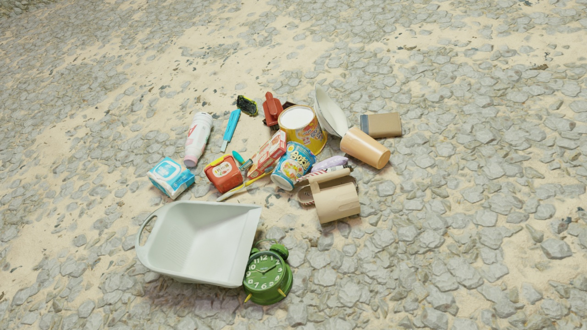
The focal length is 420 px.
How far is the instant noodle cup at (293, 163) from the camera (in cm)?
114.5
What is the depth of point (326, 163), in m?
1.117
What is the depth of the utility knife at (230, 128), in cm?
137.1
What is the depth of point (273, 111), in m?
1.287
